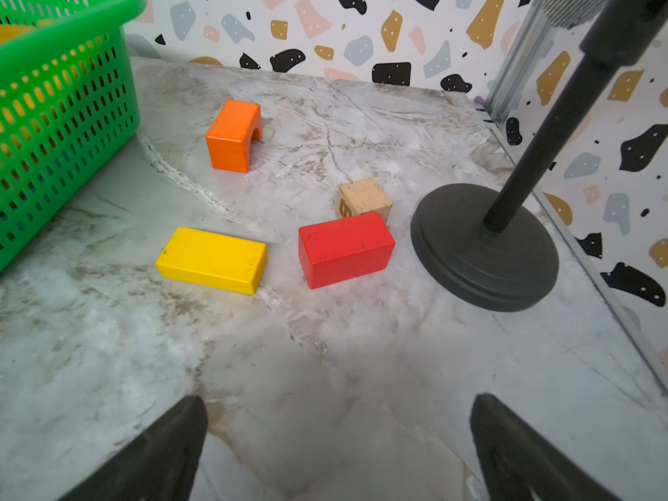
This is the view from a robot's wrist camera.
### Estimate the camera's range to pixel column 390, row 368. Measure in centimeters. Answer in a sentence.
Pixel column 390, row 368 lies at roughly 16.3 centimeters from the camera.

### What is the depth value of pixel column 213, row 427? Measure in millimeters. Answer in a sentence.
In camera coordinates, pixel column 213, row 427 has a depth of 138 millimeters.

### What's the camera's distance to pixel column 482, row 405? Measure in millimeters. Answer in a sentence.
The distance between the lens and pixel column 482, row 405 is 89 millimeters.

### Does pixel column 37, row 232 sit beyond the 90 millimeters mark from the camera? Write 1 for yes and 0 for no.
1

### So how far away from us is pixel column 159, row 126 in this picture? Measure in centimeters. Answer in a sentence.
Relative to the camera, pixel column 159, row 126 sits at a depth of 27.2 centimeters.

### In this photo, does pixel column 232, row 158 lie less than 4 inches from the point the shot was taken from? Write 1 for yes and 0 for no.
0

